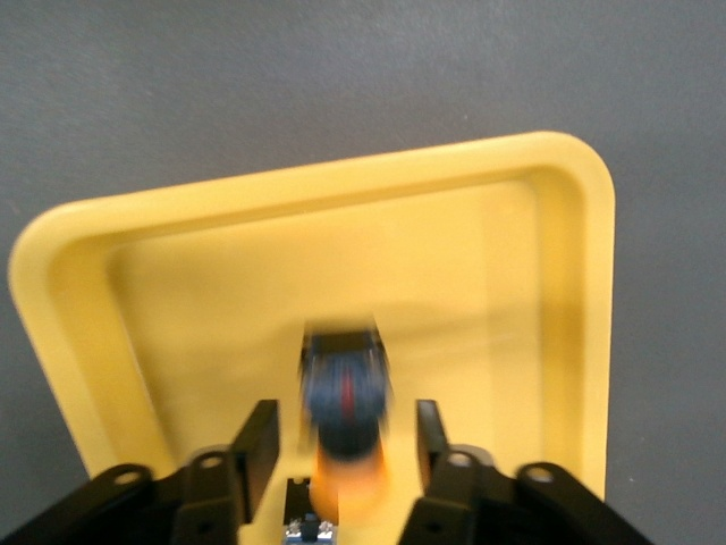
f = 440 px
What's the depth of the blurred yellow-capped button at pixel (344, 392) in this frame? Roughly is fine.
17 centimetres
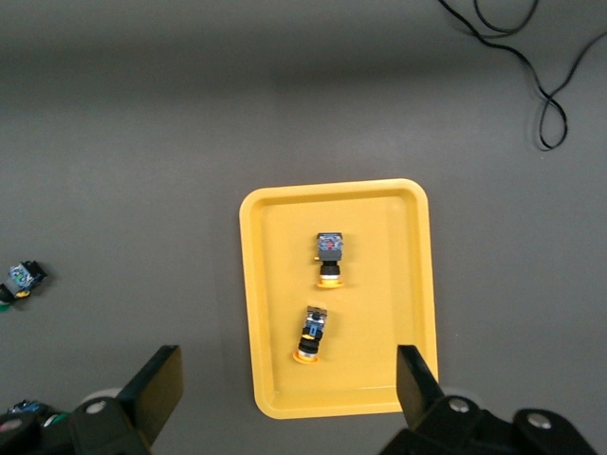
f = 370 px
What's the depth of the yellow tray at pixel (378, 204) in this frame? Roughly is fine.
55 centimetres
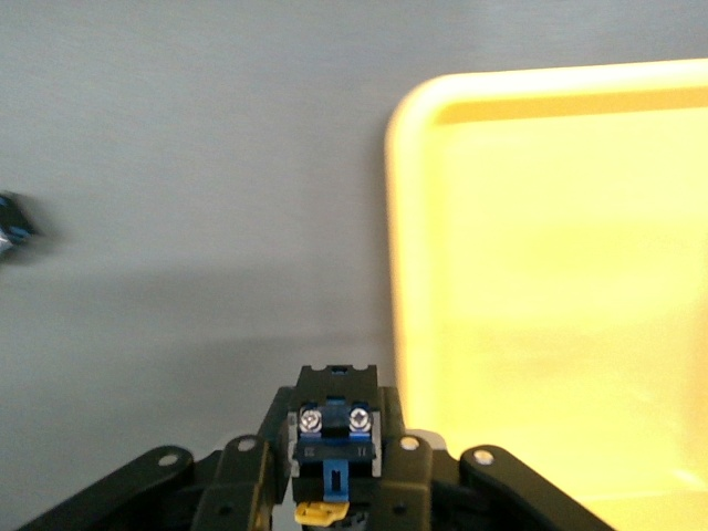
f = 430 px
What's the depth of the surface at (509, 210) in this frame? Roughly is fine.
28 centimetres
